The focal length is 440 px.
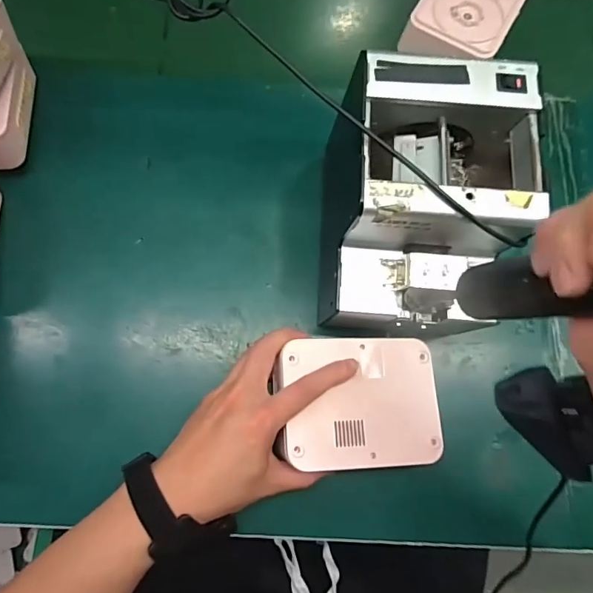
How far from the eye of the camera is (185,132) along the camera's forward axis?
0.448 meters

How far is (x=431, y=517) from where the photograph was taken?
17.30 inches

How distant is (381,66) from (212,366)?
10.95 inches

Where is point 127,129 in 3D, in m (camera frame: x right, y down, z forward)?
(-0.170, -0.166, 0.424)

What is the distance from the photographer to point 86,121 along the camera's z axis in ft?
1.376

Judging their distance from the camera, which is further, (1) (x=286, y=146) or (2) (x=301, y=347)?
(1) (x=286, y=146)

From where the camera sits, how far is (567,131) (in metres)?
0.501

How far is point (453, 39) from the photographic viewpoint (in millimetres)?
467

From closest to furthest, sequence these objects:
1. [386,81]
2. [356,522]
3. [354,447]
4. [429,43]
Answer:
[386,81]
[354,447]
[356,522]
[429,43]

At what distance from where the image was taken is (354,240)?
1.166 ft

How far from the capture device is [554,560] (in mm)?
705

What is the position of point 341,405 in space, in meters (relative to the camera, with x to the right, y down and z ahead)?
(0.033, 0.084, 0.352)

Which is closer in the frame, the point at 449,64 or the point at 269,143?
the point at 449,64

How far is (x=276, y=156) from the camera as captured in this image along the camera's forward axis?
0.489 m

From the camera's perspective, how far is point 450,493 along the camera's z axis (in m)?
0.439

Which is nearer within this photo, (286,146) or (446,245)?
(446,245)

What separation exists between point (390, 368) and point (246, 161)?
0.267m

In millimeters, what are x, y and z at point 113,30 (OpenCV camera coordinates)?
(-302, -437, 691)

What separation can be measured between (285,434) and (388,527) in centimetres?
17.6

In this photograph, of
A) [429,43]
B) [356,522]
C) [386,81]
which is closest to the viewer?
[386,81]

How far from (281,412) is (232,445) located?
4.2 cm

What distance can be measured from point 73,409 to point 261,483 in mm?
240

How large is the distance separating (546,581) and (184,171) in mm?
769
